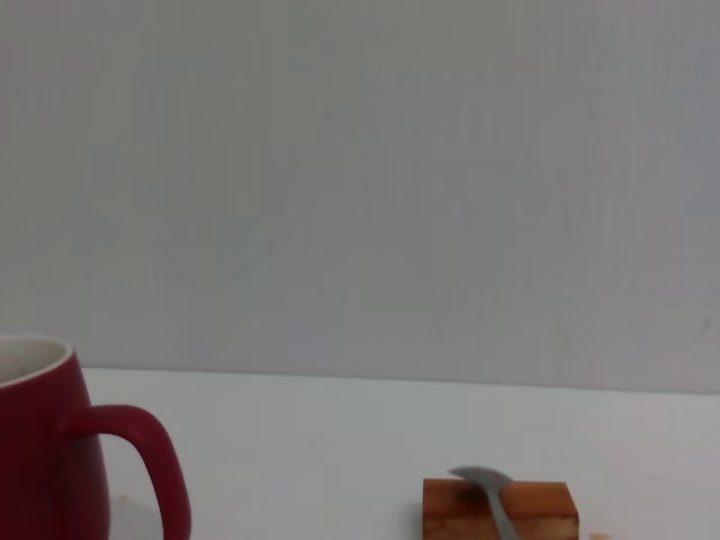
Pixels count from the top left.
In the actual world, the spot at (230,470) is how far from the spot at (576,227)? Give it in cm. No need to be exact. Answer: They're about 26 centimetres apart.
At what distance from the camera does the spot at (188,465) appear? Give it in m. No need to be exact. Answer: Roughly 0.35 metres.
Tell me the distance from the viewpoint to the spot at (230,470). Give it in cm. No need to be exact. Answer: The depth is 35 centimetres.
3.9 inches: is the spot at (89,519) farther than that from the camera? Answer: Yes
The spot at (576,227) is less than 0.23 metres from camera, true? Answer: No
